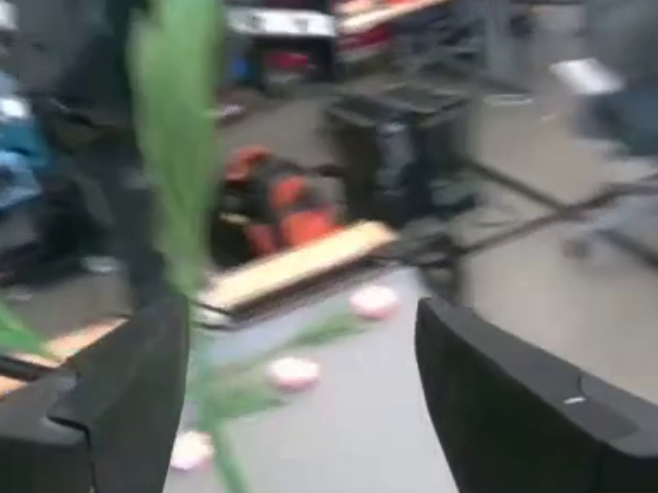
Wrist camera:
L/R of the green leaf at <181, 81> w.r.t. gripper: Left
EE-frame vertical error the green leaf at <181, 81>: Up: 0.038 meters
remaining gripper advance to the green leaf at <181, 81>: 0.054 meters
